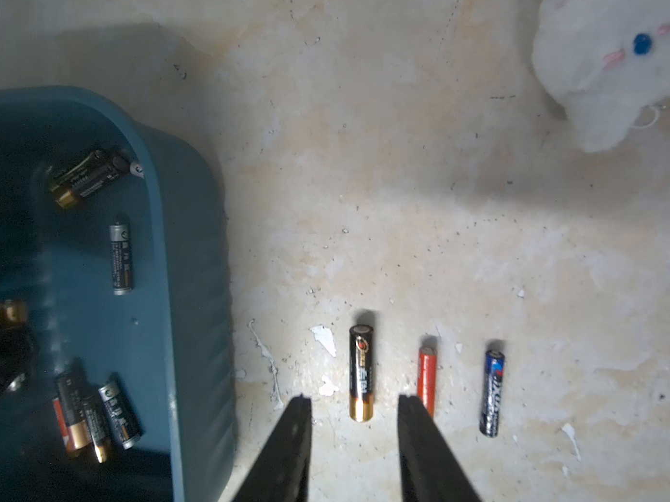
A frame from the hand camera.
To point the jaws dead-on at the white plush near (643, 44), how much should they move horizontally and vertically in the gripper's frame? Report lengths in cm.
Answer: You'd move 11.0 cm to the right and 9.2 cm up.
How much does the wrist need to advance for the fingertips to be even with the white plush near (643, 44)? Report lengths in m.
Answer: It's 0.078 m.
